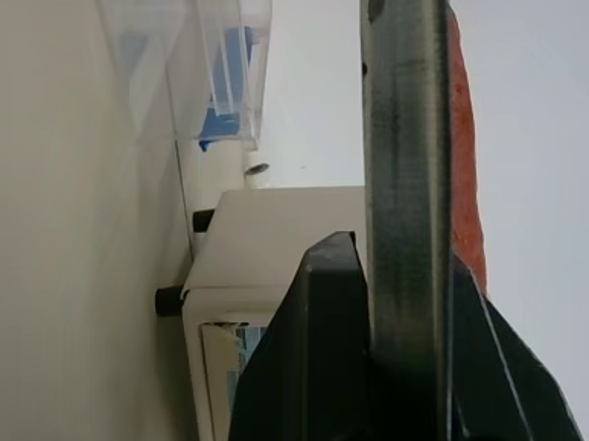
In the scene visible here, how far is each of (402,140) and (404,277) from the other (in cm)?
1.3

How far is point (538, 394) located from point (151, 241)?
9.74 inches

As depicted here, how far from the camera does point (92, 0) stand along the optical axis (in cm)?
22.6

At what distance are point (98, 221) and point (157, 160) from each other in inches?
3.29

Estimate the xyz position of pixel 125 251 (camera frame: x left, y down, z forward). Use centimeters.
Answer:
(7.1, 1.3, 25.6)

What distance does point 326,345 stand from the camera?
2.60 inches

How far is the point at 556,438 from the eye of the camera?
0.195ft

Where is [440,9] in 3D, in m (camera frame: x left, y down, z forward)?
(-0.014, -0.020, 0.055)

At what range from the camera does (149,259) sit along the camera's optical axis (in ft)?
0.946

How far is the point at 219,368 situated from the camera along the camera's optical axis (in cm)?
28.4

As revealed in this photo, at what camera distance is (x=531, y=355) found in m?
0.068

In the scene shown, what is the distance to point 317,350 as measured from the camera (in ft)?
0.216

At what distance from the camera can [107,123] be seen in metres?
0.241

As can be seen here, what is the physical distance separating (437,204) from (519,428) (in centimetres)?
2.4

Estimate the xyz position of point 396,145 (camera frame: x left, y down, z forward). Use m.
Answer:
(-0.010, -0.007, 0.057)

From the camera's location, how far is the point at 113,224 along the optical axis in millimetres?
243
